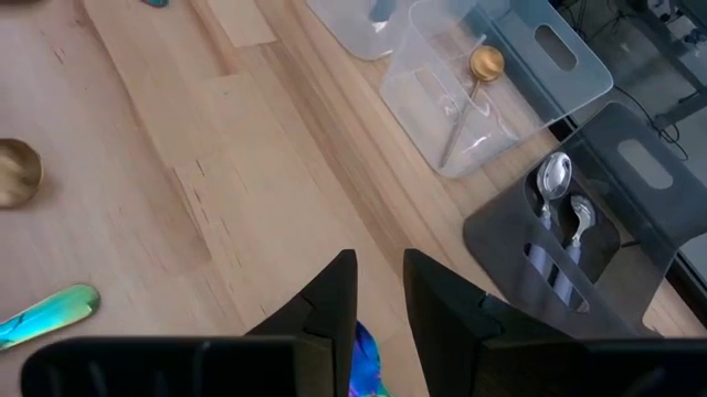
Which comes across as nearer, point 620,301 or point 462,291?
point 462,291

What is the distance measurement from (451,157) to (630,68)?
263.4 centimetres

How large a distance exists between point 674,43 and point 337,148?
279.5 cm

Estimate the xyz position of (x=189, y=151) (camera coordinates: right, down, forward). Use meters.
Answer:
(-0.116, -0.036, 0.257)

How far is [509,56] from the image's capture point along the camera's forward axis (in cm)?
41.5

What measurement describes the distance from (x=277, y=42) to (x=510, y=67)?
27.1cm

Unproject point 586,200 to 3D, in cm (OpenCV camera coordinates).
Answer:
(24.0, -0.1, 36.3)

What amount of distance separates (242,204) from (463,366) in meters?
0.211

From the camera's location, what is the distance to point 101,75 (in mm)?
258

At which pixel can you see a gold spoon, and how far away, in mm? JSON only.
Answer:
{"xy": [486, 63], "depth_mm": 390}

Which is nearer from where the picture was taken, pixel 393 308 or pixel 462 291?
pixel 462 291

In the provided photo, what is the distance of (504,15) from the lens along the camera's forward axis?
39.7 cm

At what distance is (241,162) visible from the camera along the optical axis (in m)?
0.267

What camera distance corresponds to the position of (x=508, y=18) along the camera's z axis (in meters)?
0.395

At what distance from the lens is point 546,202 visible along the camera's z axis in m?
0.345

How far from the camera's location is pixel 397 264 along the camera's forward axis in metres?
0.275

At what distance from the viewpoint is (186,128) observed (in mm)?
263

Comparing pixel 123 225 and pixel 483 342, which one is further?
pixel 123 225

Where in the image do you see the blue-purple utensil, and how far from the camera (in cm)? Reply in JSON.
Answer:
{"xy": [367, 344], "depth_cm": 22.1}
